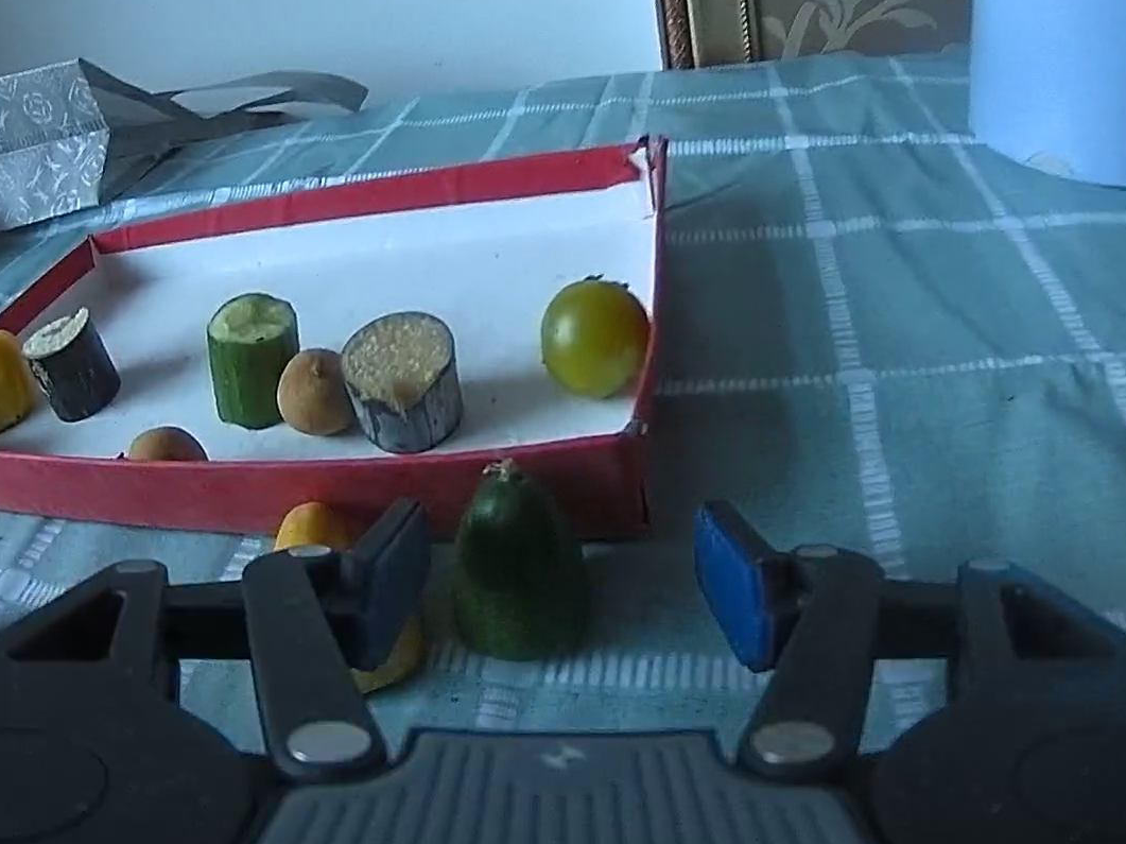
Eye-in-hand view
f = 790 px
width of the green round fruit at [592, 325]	3 centimetres
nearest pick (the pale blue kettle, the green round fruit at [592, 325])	the green round fruit
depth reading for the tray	35 centimetres
